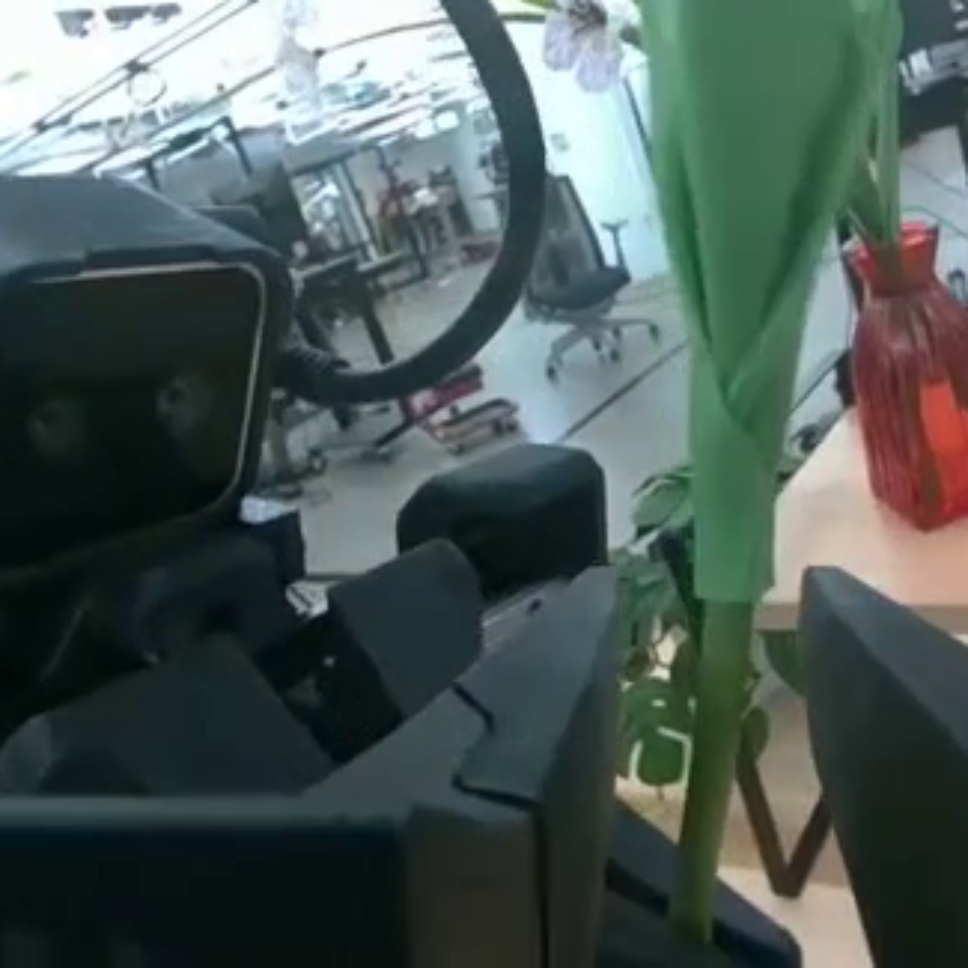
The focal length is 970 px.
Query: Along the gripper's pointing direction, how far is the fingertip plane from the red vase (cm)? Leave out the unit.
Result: 25.0
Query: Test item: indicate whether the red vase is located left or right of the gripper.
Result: right
